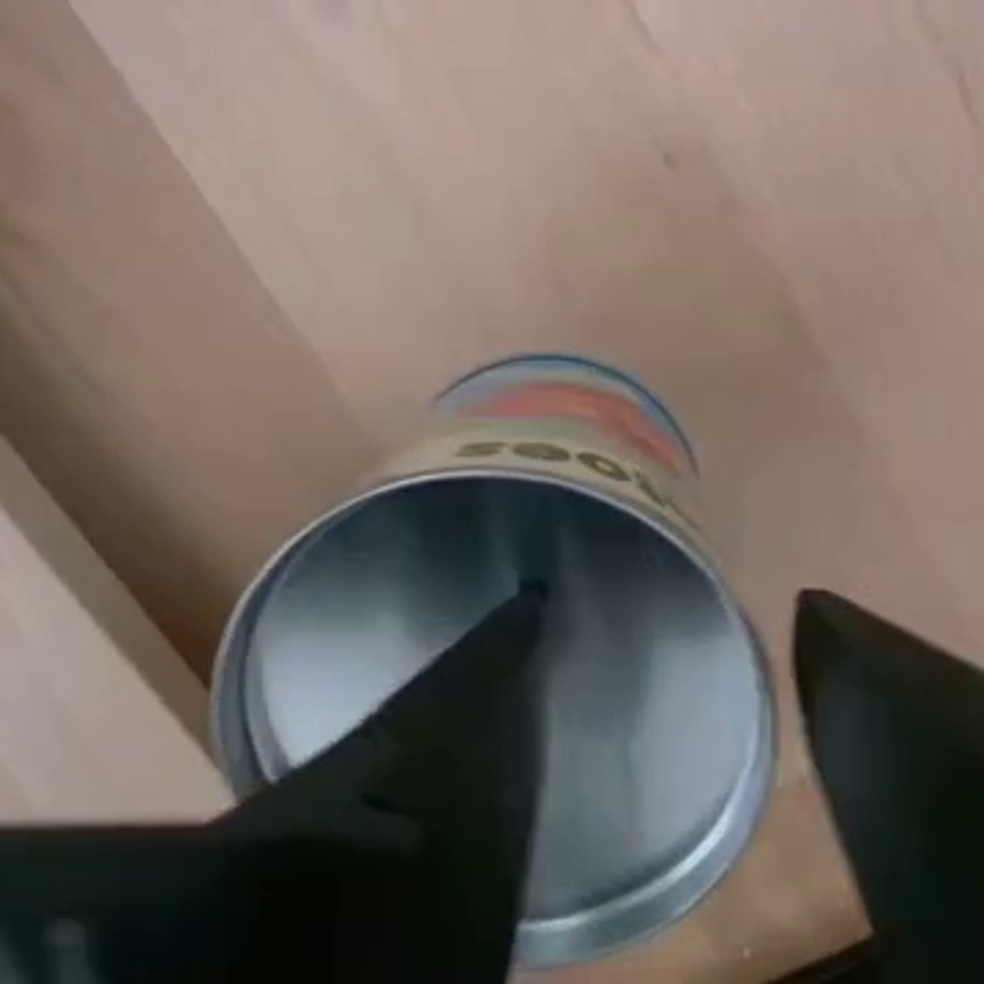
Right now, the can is 0.025 metres from the gripper tips.
